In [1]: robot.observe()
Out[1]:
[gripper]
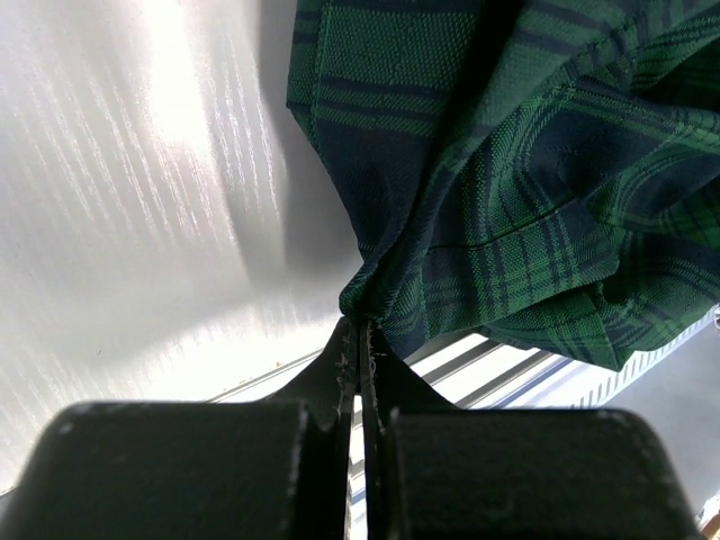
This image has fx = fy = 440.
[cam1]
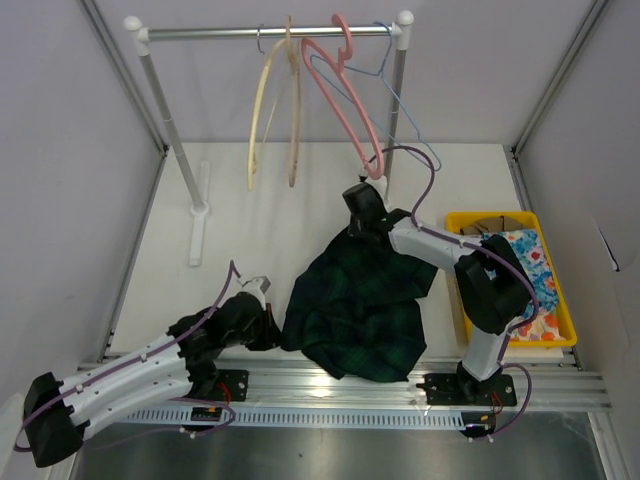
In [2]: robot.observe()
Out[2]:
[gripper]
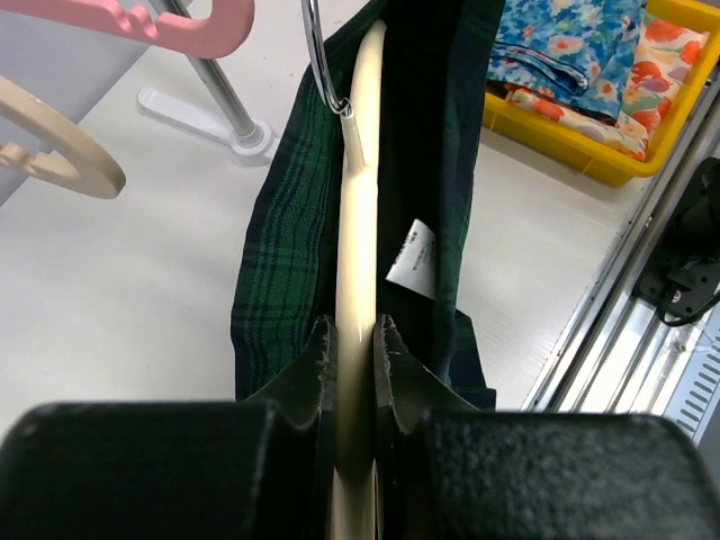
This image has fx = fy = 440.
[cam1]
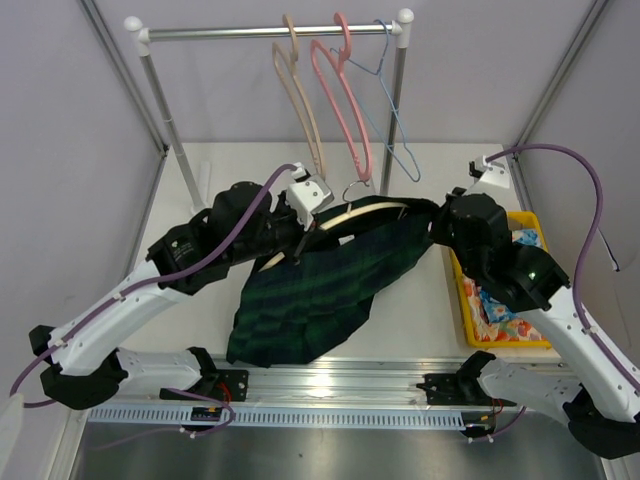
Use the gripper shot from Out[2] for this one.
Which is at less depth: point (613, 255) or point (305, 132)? Point (305, 132)
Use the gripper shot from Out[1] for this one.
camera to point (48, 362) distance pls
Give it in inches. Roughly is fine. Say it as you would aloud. Five inches
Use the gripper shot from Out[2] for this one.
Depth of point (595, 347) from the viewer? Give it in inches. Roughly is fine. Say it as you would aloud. Eighteen inches
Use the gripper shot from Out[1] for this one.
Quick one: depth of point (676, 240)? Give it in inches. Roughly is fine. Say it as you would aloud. Eight inches
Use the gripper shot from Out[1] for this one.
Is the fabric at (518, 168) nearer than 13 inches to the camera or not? Yes
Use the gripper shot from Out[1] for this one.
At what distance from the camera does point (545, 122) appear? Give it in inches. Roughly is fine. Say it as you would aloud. Six inches
